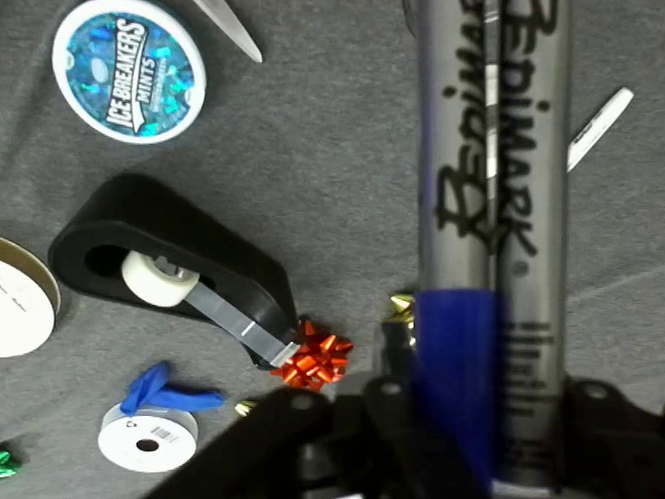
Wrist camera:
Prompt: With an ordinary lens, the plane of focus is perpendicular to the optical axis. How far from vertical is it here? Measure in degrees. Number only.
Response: 53

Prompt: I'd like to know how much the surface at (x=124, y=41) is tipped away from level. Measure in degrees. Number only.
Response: 1

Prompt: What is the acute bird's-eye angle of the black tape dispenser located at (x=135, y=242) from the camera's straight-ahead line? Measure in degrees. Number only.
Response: 48

